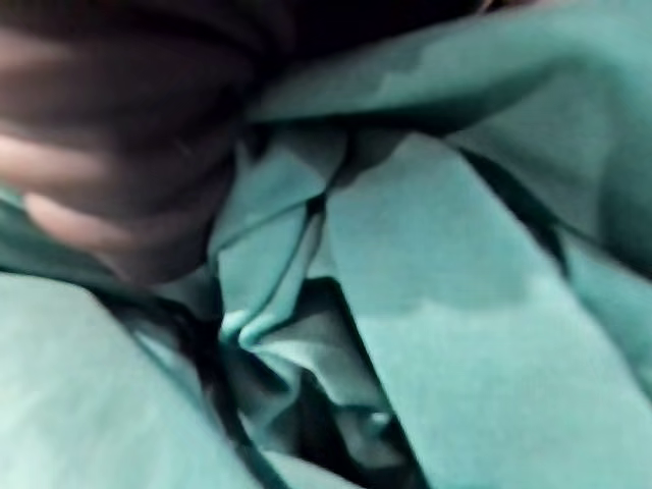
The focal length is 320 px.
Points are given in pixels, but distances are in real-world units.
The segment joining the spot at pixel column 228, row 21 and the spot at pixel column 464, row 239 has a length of 6.5 cm.
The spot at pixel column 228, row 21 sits 5.7 cm from the camera.
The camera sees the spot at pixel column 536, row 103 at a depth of 7.4 cm.
